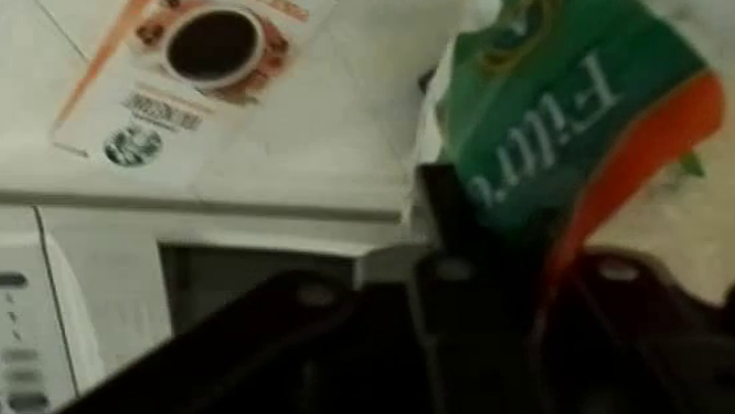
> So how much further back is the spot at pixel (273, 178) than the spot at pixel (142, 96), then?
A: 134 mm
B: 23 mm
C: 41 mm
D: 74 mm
D
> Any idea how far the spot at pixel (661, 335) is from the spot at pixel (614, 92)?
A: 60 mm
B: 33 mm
B
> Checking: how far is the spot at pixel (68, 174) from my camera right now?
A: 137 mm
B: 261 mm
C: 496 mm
C
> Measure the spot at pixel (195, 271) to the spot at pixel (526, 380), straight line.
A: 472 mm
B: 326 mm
A
